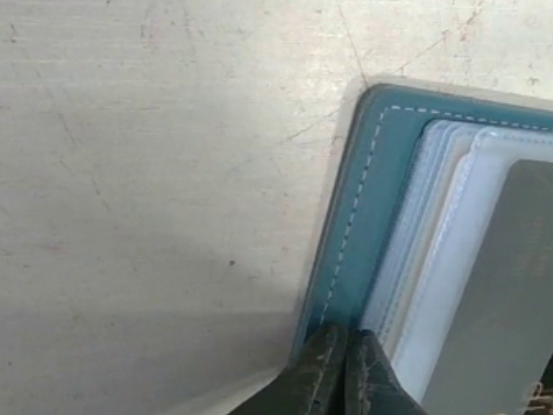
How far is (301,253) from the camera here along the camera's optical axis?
0.457ft

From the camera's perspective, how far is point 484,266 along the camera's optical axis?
0.15 m

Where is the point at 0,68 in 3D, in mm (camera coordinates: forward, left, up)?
(103, 37, 19)

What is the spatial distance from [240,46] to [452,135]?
0.04m

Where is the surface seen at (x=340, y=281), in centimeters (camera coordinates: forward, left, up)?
(14.3, -1.3, -1.5)

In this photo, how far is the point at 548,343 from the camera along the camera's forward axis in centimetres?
17.2

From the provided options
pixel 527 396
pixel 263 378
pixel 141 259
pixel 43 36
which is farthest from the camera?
pixel 527 396

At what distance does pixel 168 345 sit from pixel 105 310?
15 mm

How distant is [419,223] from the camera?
141mm

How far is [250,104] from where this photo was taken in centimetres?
12.1

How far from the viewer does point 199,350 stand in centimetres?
13.8

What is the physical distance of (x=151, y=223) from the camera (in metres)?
0.12

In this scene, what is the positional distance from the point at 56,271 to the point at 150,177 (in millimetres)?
21

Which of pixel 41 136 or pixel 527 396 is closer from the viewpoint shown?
pixel 41 136

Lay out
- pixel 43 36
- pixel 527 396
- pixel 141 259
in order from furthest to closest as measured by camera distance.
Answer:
pixel 527 396 → pixel 141 259 → pixel 43 36

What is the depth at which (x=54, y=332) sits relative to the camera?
123 mm

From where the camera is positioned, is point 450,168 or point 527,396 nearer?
point 450,168

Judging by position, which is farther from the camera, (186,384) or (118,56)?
(186,384)

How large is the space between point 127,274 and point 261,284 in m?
0.03

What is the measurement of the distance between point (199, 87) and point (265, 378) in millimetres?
65

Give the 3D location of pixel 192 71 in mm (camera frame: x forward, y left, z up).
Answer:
(114, 12, 21)

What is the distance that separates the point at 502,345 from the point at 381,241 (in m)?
0.05

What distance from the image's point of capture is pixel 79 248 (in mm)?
119
